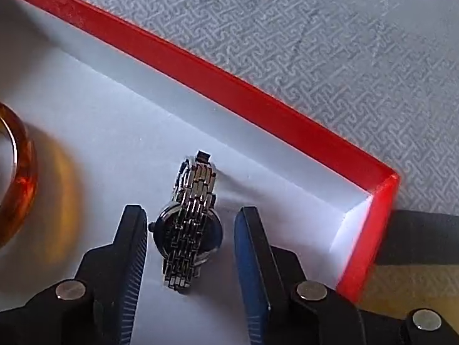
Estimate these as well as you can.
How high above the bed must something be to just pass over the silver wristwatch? 17 mm
